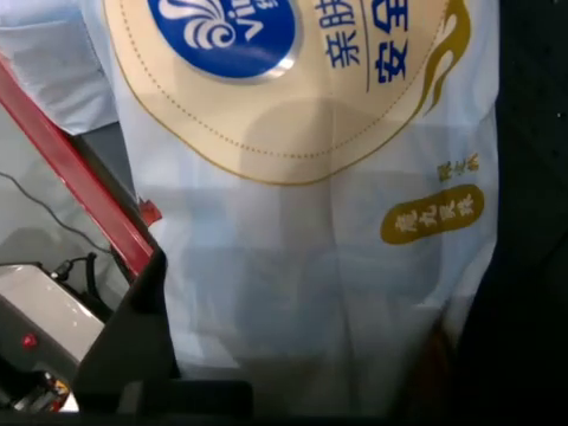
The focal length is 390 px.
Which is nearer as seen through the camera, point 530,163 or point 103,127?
point 103,127

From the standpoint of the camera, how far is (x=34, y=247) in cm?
109.5

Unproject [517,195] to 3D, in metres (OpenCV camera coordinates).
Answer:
(0.193, -0.014, 0.328)

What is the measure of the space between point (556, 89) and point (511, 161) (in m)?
0.064

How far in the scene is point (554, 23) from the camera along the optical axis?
26.9 cm

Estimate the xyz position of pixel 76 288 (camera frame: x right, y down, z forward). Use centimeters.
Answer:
(-59.0, 21.4, 107.2)

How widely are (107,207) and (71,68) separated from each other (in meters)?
0.101

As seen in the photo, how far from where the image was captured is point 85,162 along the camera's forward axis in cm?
27.0

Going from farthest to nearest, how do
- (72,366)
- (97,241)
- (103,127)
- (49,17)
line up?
1. (97,241)
2. (72,366)
3. (103,127)
4. (49,17)

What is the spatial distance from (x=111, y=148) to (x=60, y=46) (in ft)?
0.270

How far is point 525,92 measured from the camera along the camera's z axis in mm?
308

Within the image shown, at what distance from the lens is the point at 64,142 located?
26.4cm

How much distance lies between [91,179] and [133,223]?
42 millimetres

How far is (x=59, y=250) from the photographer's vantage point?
3.627ft

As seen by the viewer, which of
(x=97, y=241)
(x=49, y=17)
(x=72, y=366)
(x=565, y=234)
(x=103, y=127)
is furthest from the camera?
(x=97, y=241)

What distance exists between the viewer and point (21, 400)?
2.651 feet

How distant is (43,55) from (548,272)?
0.377 metres

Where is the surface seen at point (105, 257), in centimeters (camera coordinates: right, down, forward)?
(-52.9, 13.2, 112.6)

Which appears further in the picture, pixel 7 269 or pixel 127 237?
pixel 7 269

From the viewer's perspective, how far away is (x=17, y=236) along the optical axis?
1093 millimetres

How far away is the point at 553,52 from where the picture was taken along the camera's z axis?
279 mm

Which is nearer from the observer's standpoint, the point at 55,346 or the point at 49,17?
the point at 49,17

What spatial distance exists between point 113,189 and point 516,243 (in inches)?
12.30
